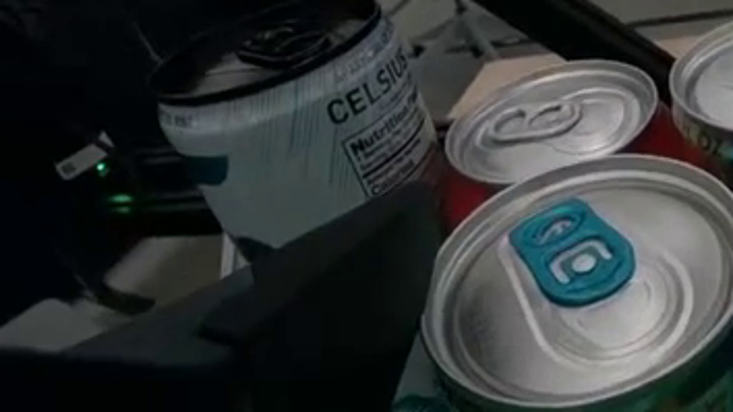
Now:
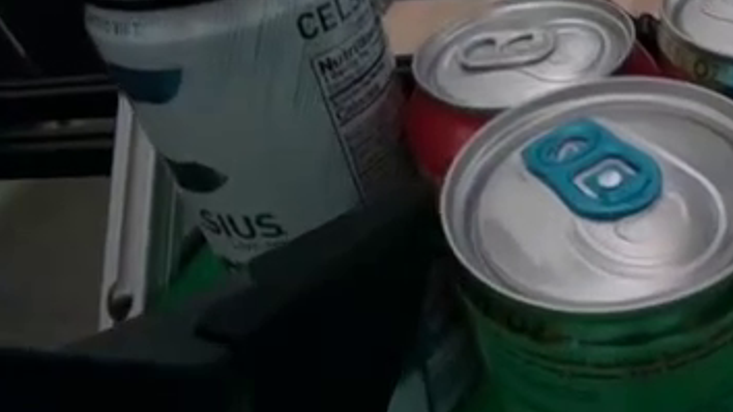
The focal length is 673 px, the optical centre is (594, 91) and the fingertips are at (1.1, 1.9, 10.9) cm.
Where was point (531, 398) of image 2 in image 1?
out of view
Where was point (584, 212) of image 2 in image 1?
[556, 298]
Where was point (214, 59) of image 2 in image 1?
[254, 145]
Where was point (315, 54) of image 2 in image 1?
[347, 137]
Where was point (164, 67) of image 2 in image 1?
[215, 154]
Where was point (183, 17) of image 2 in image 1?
[229, 110]
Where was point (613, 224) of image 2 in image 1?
[582, 310]
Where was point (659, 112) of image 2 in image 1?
[650, 189]
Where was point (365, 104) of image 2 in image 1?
[400, 179]
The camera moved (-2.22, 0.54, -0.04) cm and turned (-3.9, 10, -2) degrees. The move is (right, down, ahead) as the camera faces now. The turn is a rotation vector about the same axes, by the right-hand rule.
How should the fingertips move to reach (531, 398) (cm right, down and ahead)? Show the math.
Match in image 1: out of view, so can't triangulate
Estimated depth ≈ 9.7 cm
Right of the camera = (x - centre x) × depth / focal length = (531 - 594) × 9.7 / 673 = -0.9 cm
Down from the camera = (y - centre y) × depth / focal length = (398 - 91) × 9.7 / 673 = 4.4 cm
Offset = (right, down, depth) - fingertips = (-0.9, 4.4, 9.7) - (1.1, 1.9, 10.9) = (-2.0, 2.5, -1.2) cm
Between the fingers? no
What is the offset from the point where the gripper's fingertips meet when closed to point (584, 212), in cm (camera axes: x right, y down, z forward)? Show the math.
Match in image 1: (556, 298)
Lens distortion: small
With the camera's turn undone = (556, 298) rotated by (3.9, -10, 2) degrees = (431, 250)
Disparity in x = 431 - 584 = -153 px
Pixels from centre = 431 - 594 = -163 px
Depth = (focal length × move right - pixels from centre × move ahead) / disparity = (673 × (-2.22) - (-163) × (-0.04)) / (-153) = (-1494.06 - 6.52) / (-153) = -1500.58 / (-153) = 9.8 cm
Right of the camera = (x - centre x) × depth / focal length = (584 - 594) × 9.8 / 673 = -0.1 cm
Down from the camera = (y - centre y) × depth / focal length = (212 - 91) × 9.8 / 673 = 1.8 cm
Offset = (right, down, depth) - fingertips = (-0.1, 1.8, 9.8) - (1.1, 1.9, 10.9) = (-1.2, -0.1, -1.1) cm
Between the fingers? yes
